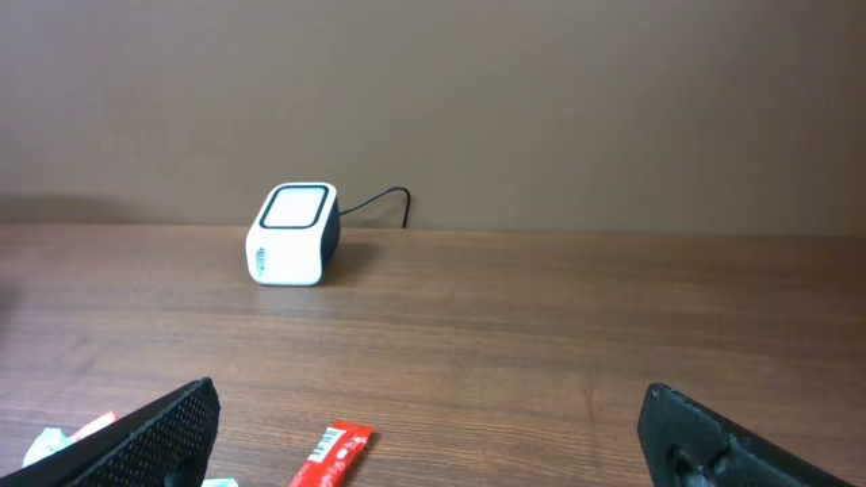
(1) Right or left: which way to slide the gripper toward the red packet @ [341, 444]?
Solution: Left.
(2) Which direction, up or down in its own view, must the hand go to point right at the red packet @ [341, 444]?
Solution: Down.
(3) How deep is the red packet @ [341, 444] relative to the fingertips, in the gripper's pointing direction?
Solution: 142 millimetres.
